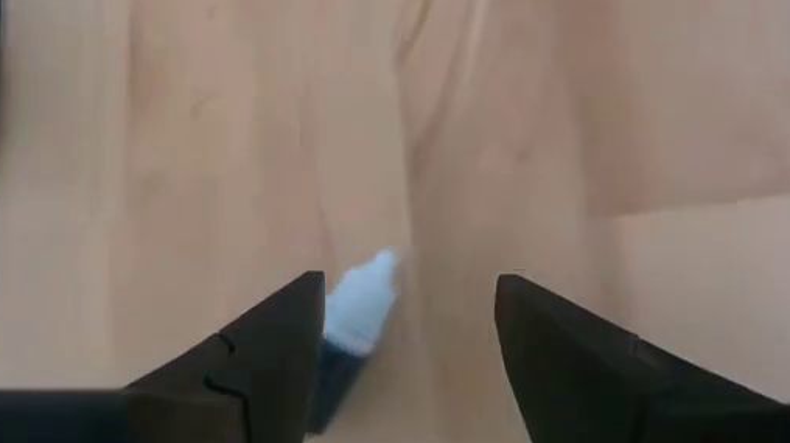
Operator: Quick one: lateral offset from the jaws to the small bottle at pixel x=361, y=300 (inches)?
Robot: left: 0.5 in
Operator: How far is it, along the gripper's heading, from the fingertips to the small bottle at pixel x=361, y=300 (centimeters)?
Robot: 1.6 cm
